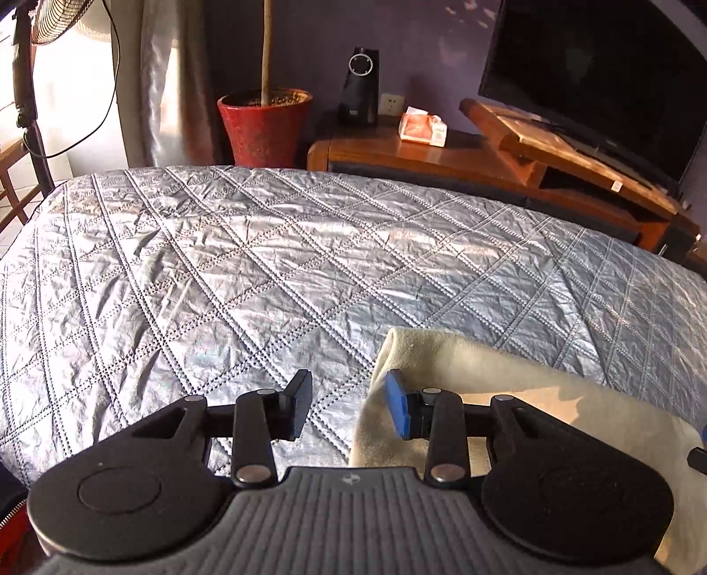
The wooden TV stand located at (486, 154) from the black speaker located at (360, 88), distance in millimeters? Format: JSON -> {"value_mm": 369}
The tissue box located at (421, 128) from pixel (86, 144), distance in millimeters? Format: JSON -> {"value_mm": 859}
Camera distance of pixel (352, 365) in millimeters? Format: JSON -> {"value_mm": 228}
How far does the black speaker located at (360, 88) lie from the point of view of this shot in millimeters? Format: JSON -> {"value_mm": 739}
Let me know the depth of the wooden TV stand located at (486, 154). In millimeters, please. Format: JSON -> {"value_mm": 780}
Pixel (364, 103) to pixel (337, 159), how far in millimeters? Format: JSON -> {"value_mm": 243}
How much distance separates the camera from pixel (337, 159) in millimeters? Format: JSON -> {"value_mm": 658}
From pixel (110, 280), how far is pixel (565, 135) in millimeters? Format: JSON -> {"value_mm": 1005}
